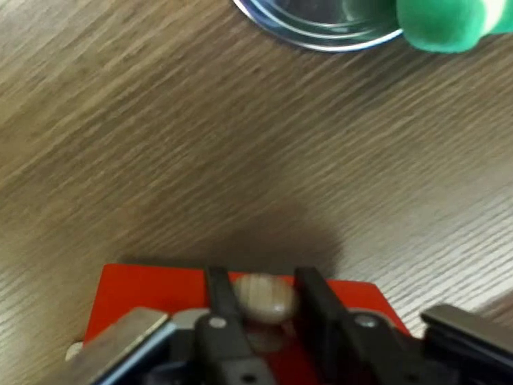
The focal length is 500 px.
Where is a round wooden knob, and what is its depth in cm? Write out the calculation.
Location: (264, 293)
Endpoints: (265, 274), (265, 323)
Span in pixels = 323 − 274 = 49 px
Physical span ≈ 1.7 cm
Depth = focal length × physical span ÷ span in pixels = 500 × 1.7 ÷ 49 = 17.3 cm
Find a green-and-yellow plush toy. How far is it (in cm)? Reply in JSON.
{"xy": [444, 24], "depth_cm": 14.3}
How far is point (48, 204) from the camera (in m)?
0.206
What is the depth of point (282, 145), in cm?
19.9
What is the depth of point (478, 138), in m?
0.199
